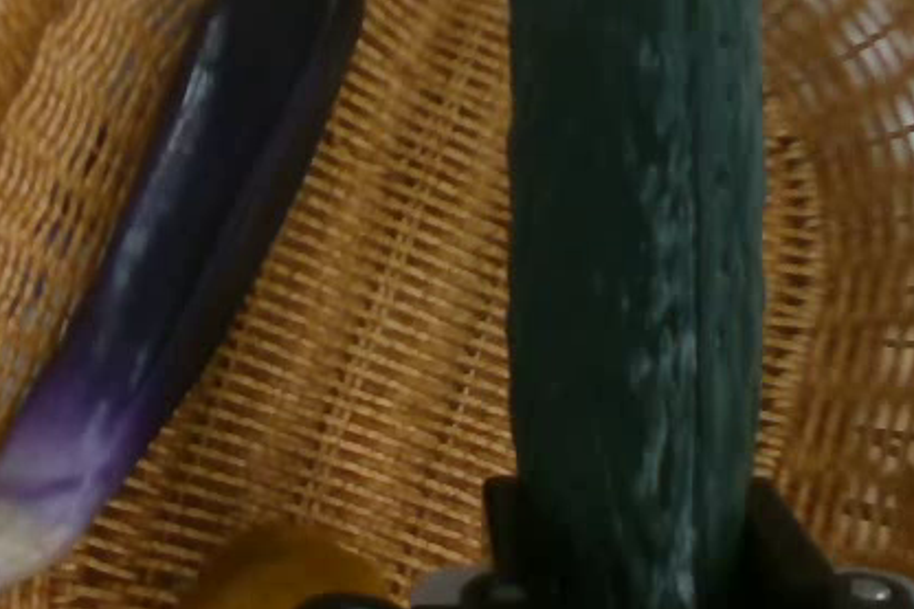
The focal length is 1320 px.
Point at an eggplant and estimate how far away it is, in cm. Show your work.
Pixel: (159, 313)
Endpoints: (101, 267), (227, 326)
Apparent size = √((227 − 101)² + (326 − 267)²) = 139 px
Actual size ≈ 3.6 cm
Depth = focal length × actual size / apparent size = 1320 × 3.6 / 139 = 34.2 cm
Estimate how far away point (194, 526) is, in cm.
35.4
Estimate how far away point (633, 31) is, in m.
0.143
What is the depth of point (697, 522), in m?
0.148
